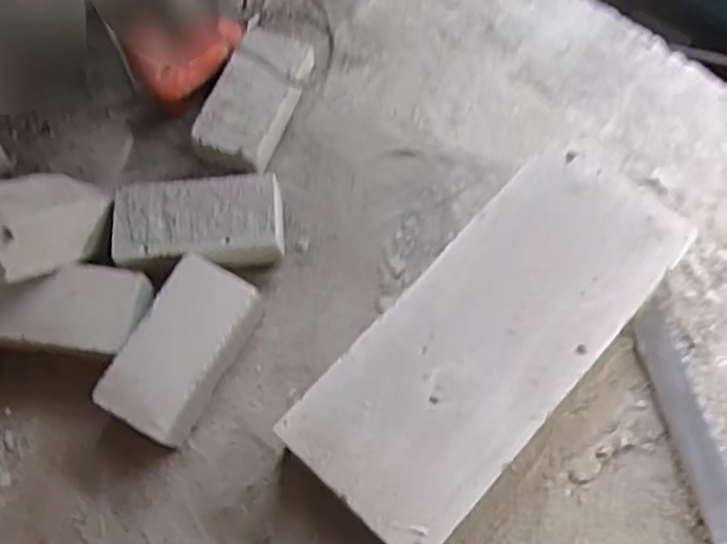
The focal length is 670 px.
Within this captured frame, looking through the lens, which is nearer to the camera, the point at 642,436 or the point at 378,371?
the point at 378,371

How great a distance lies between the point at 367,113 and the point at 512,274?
343mm

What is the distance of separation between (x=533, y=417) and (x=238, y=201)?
0.423m

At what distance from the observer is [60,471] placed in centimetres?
78.2

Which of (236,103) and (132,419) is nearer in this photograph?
(132,419)

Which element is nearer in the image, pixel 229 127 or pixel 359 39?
pixel 229 127

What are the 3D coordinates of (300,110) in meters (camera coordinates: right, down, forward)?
(-0.088, -0.226, 0.929)

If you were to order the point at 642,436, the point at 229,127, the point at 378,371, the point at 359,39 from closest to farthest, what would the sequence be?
the point at 378,371
the point at 642,436
the point at 229,127
the point at 359,39

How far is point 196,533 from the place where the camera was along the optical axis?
0.750 m

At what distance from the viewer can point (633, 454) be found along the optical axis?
76.2cm

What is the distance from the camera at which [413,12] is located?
98.2cm

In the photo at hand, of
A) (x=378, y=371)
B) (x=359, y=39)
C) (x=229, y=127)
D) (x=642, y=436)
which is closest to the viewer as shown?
(x=378, y=371)

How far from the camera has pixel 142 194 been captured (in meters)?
0.819

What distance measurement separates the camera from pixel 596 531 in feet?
2.401

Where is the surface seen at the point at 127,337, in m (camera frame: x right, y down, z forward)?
(-0.270, 0.075, 0.763)

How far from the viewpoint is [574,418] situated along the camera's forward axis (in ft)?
2.550

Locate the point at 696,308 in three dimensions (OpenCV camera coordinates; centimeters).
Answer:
(40.8, 4.5, 81.8)

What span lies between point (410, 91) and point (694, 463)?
0.592 meters

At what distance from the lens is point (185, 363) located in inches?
28.86

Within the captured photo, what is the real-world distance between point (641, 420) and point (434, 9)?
2.075 feet

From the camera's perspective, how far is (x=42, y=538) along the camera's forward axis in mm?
765

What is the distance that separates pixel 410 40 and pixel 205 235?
42.3 cm

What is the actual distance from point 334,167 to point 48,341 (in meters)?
0.415
